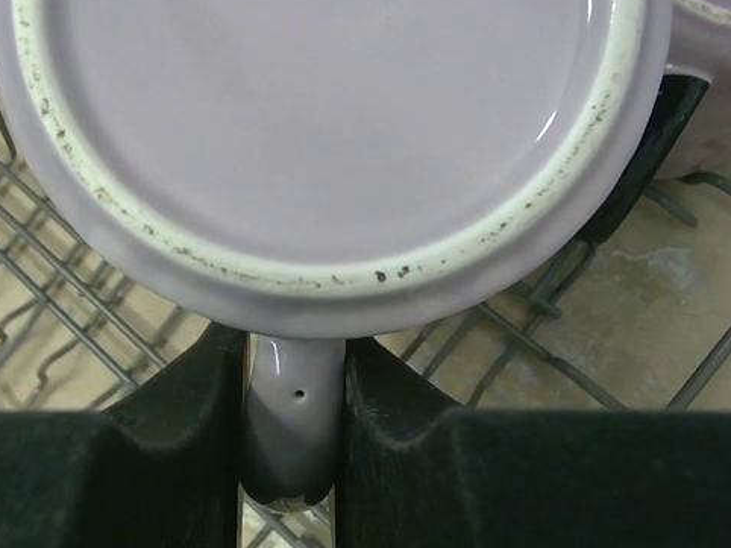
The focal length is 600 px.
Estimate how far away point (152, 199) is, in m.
0.088
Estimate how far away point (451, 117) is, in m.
0.089
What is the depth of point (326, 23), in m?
0.093
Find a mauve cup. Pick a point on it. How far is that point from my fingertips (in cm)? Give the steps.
Where the fingertips would meet: pixel (287, 303), depth ≈ 15.0 cm
Mauve cup: pixel (328, 102), depth ≈ 9.1 cm
Forward = object depth - fingertip depth = 9.1 - 15.0 = -5.9 cm
Right of the fingertips ≈ 0.7 cm
Down from the fingertips ≈ -3.7 cm
Distance = sqrt(forward^2 + right^2 + down^2) = sqrt((-5.9)^2 + 0.7^2 + (-3.7)^2) = 7.0 cm
